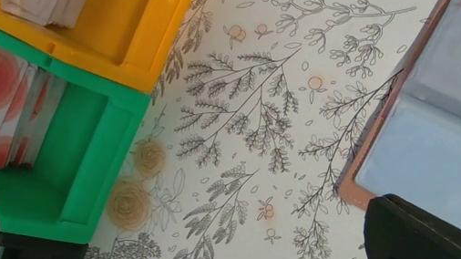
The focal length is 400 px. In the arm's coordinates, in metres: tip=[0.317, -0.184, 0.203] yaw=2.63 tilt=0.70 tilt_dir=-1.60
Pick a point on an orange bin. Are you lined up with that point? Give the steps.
Orange bin: at (117, 42)
Spot straight below the gripper: (286, 165)
Offset right in the image ≈ -0.131 m
Offset up in the image ≈ 0.101 m
Image right, in the arm's axes = (cos(yaw), sin(yaw)) = (cos(2.63), sin(2.63)) = (-0.872, 0.490)
Image up, in the arm's axes = (-sin(yaw), cos(yaw)) = (-0.490, -0.872)
Move = offset right * image right + offset up * image up = -0.131 * (-0.872, 0.490) + 0.101 * (-0.490, -0.872) = (0.065, -0.152) m
New position = tip + move = (0.317, -0.184) + (0.065, -0.152) = (0.382, -0.336) m
Length of the move = sqrt(0.065^2 + (-0.152)^2) = 0.165 m
Lined up (within 0.02 m)? 0.165 >= 0.02, so no
